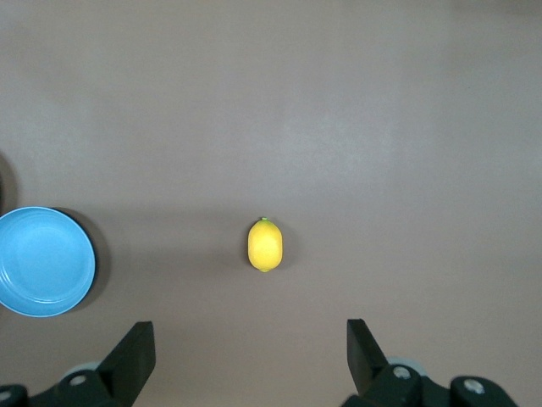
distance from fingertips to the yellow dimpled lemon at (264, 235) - 0.382 m
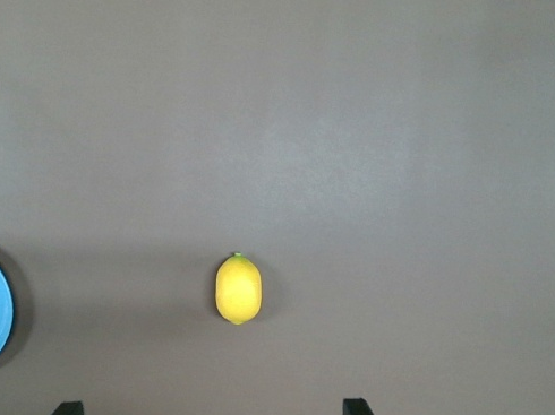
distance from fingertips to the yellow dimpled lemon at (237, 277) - 0.387 m
